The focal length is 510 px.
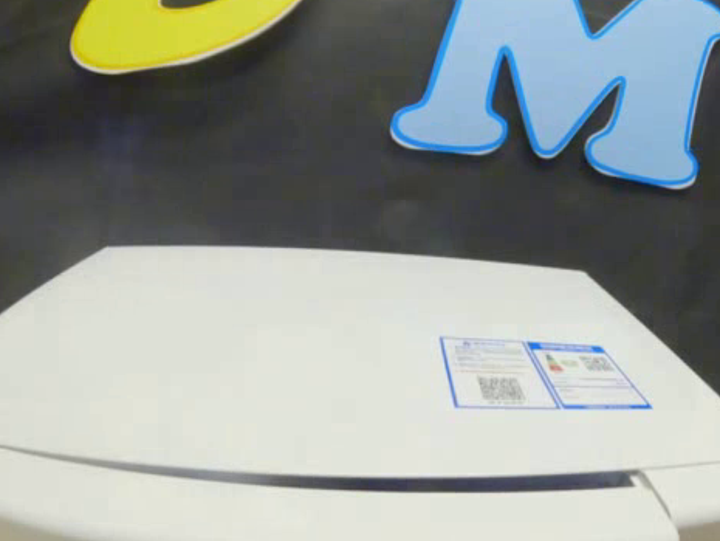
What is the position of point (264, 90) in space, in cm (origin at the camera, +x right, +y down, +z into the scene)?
(-11.6, -21.2, 48.6)

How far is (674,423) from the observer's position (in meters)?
0.17

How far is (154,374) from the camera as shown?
209 millimetres

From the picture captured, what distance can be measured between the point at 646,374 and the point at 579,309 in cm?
9.2

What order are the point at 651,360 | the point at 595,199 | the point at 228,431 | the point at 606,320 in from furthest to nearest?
1. the point at 595,199
2. the point at 606,320
3. the point at 651,360
4. the point at 228,431

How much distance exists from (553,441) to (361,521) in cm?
8.4

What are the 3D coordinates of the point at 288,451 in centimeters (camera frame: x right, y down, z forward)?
(-2.8, 6.7, 16.0)

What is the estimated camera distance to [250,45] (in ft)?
1.54

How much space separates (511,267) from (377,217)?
7.38 inches

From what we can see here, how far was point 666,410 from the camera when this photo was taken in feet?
0.59

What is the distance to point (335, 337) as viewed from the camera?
249 mm

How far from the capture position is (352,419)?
7.05 inches

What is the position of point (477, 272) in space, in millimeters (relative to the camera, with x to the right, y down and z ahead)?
(89, 1, 369)

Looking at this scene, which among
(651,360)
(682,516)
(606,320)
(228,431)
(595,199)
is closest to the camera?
(682,516)

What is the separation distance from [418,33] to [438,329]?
381mm

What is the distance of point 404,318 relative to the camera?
27.3 centimetres

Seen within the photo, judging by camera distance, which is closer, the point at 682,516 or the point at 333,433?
the point at 682,516

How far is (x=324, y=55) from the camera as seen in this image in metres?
0.48

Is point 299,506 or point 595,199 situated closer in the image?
point 299,506

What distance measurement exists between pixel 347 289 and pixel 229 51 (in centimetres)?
35.1

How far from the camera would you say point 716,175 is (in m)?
0.49

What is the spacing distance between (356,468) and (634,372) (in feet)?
0.51

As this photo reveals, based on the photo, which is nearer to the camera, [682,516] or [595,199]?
[682,516]
